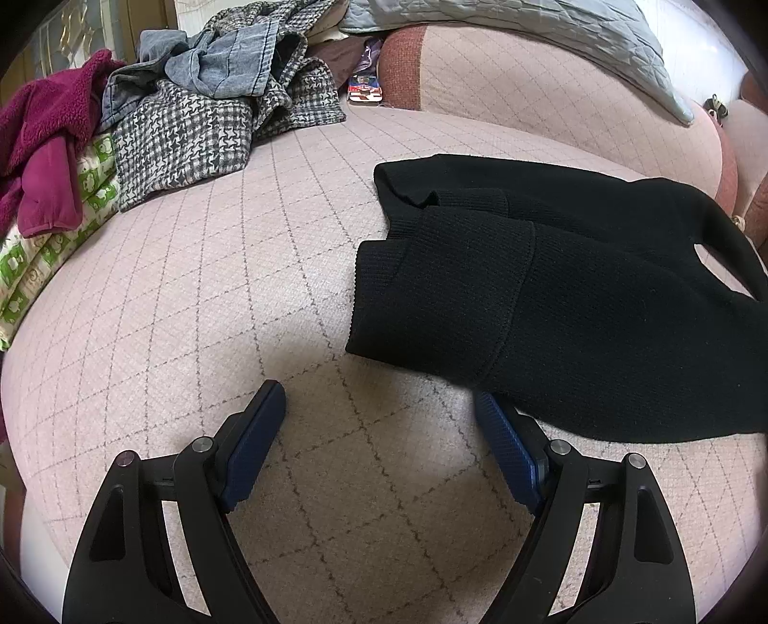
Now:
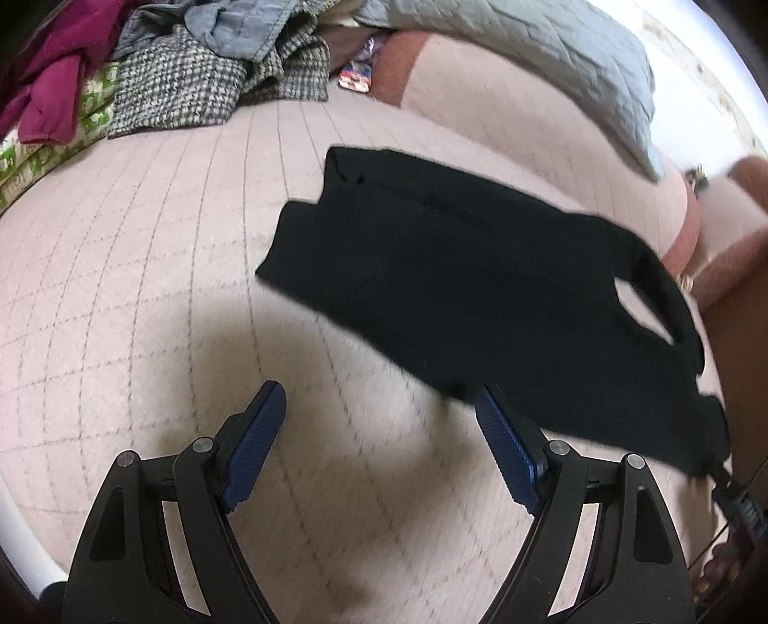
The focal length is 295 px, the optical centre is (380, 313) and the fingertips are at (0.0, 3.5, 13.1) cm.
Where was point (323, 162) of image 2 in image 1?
[373, 185]
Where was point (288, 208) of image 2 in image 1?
[364, 250]
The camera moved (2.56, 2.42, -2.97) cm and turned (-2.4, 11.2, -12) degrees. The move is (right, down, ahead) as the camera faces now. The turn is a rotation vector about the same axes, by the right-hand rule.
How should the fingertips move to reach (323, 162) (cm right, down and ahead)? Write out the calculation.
Match in image 1: (373, 185)
Lens distortion: too large to triangulate
Estimated depth: about 24.0 cm
Right of the camera: about -5.2 cm
Down from the camera: about -13.7 cm
From the fingertips = (right, down, depth) - fingertips = (-5.2, -13.7, 24.0) - (0.0, 3.5, 13.1) = (-5.2, -17.2, 10.9) cm
Between the fingers? no
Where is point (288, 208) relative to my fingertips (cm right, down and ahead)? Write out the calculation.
Match in image 1: (364, 250)
Lens distortion: too large to triangulate
Estimated depth: about 17.9 cm
Right of the camera: about -6.0 cm
Down from the camera: about -6.9 cm
From the fingertips = (right, down, depth) - fingertips = (-6.0, -6.9, 17.9) - (0.0, 3.5, 13.1) = (-6.0, -10.4, 4.8) cm
Between the fingers? no
